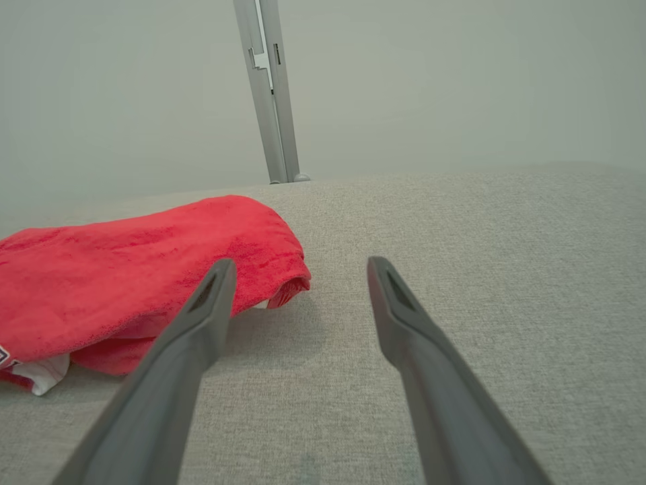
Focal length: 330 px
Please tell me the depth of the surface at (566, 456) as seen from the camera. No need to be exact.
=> The surface at (566, 456) sits about 0.16 m away.
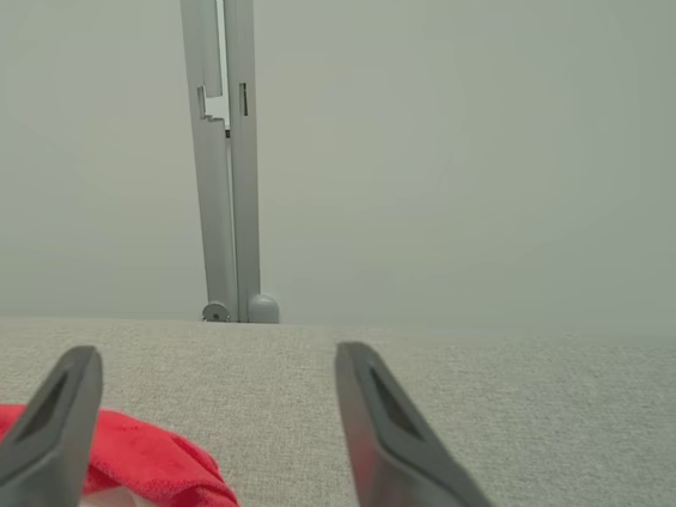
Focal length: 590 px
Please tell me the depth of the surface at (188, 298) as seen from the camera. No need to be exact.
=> The surface at (188, 298) sits about 0.74 m away.
